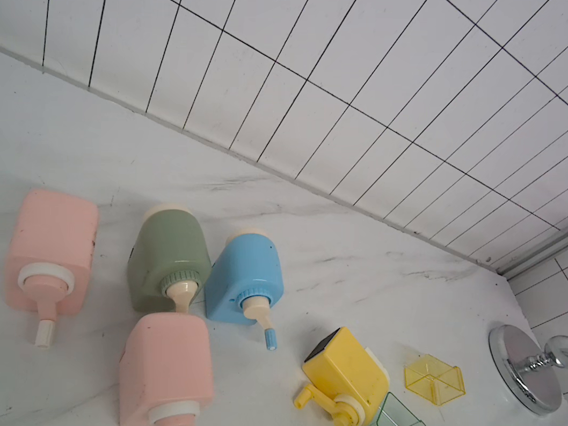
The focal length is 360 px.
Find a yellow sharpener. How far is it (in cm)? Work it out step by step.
Location: (347, 387)
Opposite edges: (306, 359), (382, 401)
Size in the image = sqrt((382 - 306)^2 + (401 - 359)^2) = 87 px
Physical size: about 8.7 cm
Depth = focal length * physical size / size in the image = 360 * 8.7 / 87 = 36.0 cm
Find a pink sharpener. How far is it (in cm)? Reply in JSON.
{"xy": [46, 275], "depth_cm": 25.1}
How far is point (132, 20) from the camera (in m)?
0.441
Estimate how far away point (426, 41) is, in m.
0.476
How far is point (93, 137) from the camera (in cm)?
42.8
